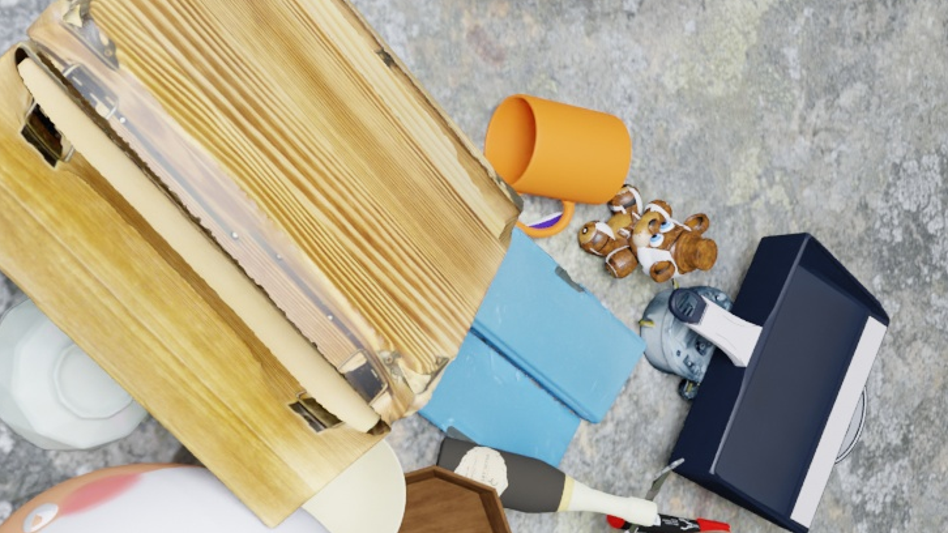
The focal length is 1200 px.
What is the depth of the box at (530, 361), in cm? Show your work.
Edge pixels: (538, 245), (442, 430)
Actual size ≈ 17.5 cm
Apparent size = √((538 - 442)² + (430 - 245)²) = 208 px
Distance from the camera = focal length · actual size / apparent size = 1200 · 17.5 / 208 = 101.0 cm
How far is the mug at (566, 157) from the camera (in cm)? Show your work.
Edge pixels: (484, 154), (631, 154)
Actual size ≈ 12.2 cm
Apparent size = 631 - 484 = 147 px
Distance from the camera = focal length · actual size / apparent size = 1200 · 12.2 / 147 = 99.6 cm
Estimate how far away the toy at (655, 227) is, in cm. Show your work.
Edge pixels: (590, 221), (711, 268)
Actual size ≈ 11.3 cm
Apparent size = √((711 - 590)² + (268 - 221)²) = 130 px
Distance from the camera = focal length · actual size / apparent size = 1200 · 11.3 / 130 = 104.3 cm
